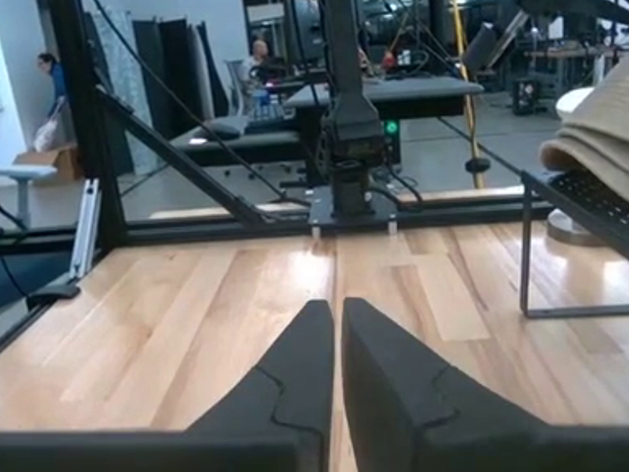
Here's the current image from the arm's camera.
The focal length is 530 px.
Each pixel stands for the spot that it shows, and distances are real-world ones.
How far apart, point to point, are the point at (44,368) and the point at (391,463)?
Close to 0.489m.
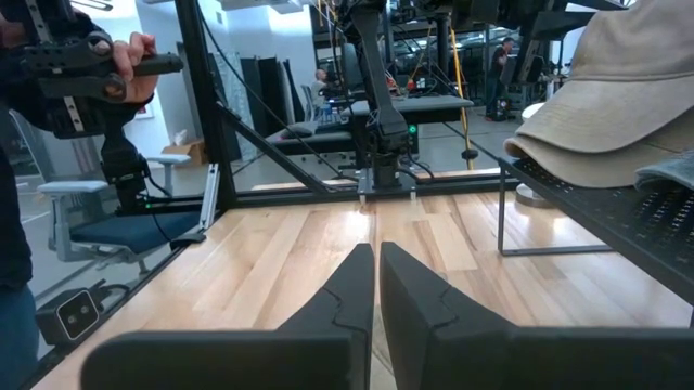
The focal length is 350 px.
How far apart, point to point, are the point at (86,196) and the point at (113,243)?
Close to 0.309m.
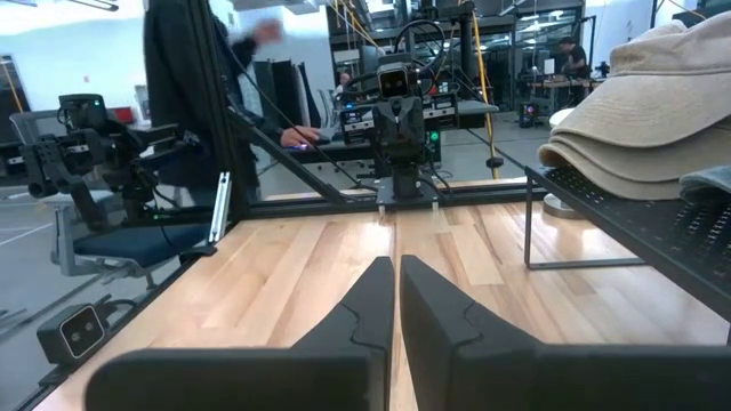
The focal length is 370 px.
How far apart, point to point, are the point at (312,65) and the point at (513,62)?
Close to 2.250m.
